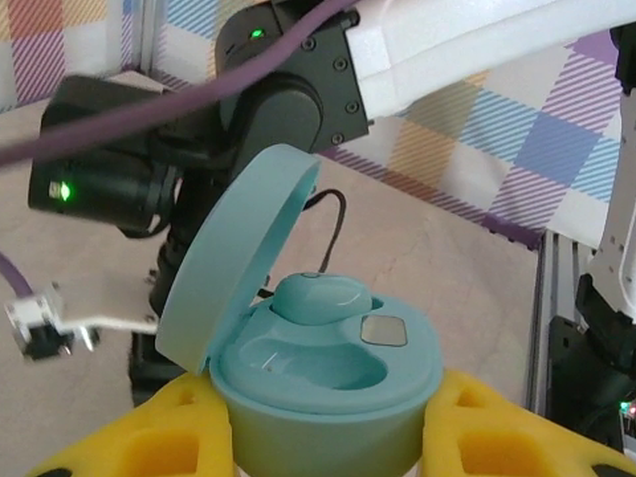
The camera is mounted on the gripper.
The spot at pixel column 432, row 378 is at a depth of 8.2 centimetres.
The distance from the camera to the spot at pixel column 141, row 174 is 25.1 centimetres.
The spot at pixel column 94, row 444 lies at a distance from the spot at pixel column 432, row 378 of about 4.9 centimetres.
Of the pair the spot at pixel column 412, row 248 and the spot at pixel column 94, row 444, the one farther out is the spot at pixel column 412, row 248.
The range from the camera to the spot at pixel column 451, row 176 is 81.5 centimetres.
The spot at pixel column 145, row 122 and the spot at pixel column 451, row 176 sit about 66.2 centimetres from each other.
